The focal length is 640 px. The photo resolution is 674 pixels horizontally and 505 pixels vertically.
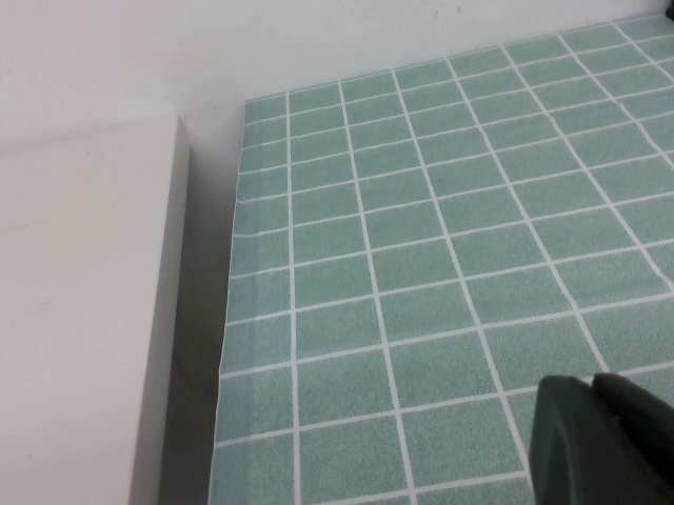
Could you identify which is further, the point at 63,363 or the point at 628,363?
the point at 63,363

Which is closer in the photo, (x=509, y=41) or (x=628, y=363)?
(x=628, y=363)

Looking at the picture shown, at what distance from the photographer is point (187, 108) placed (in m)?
0.586

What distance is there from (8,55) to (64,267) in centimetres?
22.7

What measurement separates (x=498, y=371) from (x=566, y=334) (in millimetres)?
41

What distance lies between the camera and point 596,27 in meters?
0.578

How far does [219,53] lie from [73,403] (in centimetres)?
34.0

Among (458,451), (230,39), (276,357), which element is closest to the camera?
(458,451)

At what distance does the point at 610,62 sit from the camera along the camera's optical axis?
52.5cm

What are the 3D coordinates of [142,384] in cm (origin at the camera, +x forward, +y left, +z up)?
(33.8, 10.3, -6.6)

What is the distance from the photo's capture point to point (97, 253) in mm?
438

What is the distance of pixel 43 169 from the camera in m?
0.551

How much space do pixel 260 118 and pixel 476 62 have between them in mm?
199

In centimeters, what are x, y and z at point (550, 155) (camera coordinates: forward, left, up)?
(44.4, -14.5, 7.2)

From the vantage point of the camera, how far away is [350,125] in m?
0.536

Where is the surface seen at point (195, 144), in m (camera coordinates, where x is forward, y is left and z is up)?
(0.607, 0.136, 0.108)

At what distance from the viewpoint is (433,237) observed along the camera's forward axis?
1.326ft

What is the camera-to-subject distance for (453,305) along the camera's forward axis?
1.163ft

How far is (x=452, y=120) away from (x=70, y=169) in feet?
1.046

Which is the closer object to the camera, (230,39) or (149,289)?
(149,289)

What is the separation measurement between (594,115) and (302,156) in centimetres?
22.0

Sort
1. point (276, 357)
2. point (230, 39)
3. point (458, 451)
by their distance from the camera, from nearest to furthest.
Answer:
point (458, 451)
point (276, 357)
point (230, 39)

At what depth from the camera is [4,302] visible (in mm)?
414
